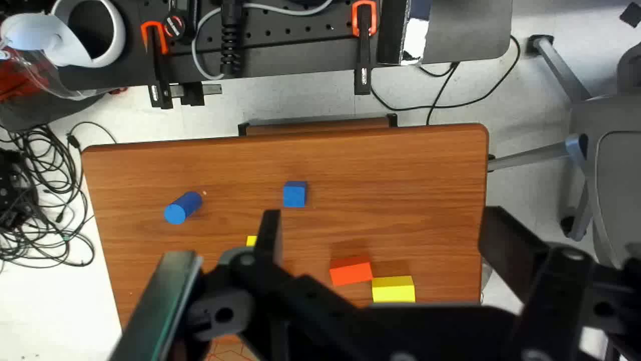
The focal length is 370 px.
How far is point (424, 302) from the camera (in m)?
0.576
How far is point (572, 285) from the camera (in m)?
0.097
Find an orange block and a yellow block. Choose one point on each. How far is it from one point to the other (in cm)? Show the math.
Orange block: at (350, 269), depth ≈ 54.2 cm
Yellow block: at (392, 289), depth ≈ 53.9 cm
Offset in the image plane ≈ 6.7 cm
Depth offset = 54.2 − 53.9 = 0.3 cm
Straight-line distance = √(offset in the image plane² + depth offset²) = √(6.7² + 0.3²) = 6.7 cm
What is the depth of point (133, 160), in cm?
56.2
